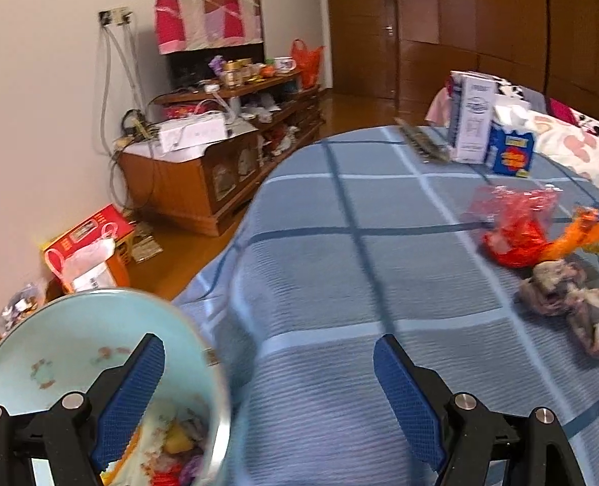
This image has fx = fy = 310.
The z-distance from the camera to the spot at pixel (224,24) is 137.5 cm.
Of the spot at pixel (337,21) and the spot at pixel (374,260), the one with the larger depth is the spot at pixel (337,21).
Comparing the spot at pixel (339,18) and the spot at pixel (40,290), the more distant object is the spot at pixel (339,18).
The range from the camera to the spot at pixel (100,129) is 109.0 cm.
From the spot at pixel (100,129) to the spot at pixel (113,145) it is 10.8 cm.
